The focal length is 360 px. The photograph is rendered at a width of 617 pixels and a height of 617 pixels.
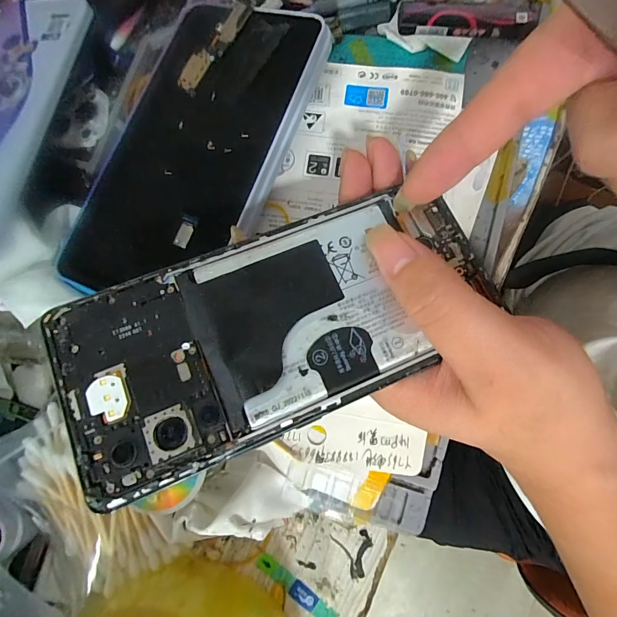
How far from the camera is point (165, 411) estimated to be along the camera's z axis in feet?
0.401

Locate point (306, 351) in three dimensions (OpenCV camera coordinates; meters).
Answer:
(-0.001, 0.016, 0.131)

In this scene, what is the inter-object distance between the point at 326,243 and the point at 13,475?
7.49 inches

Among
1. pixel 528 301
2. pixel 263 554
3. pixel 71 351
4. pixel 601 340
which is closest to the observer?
pixel 71 351

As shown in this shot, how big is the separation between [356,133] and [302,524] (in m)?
0.223

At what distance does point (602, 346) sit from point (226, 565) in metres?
0.280

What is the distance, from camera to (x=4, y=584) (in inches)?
5.91

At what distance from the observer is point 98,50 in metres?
0.238

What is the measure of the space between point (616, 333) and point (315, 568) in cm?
24.6

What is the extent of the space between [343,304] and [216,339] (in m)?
0.049

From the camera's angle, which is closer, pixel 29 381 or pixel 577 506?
pixel 577 506

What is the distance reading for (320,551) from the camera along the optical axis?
0.190m

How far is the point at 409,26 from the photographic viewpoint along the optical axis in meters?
0.218

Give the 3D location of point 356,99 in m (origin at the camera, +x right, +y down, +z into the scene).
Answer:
(0.029, -0.125, 0.214)

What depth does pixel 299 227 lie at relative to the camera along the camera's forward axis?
0.146 metres

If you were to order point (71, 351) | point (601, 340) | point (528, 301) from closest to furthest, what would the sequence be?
point (71, 351)
point (601, 340)
point (528, 301)

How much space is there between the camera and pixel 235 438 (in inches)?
4.81

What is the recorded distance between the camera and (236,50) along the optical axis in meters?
0.209

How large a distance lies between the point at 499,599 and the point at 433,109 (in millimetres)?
1050

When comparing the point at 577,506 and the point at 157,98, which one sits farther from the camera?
the point at 157,98

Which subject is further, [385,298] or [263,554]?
[263,554]

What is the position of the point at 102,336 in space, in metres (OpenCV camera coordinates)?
(-0.075, 0.010, 0.129)

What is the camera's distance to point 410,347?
0.134 metres
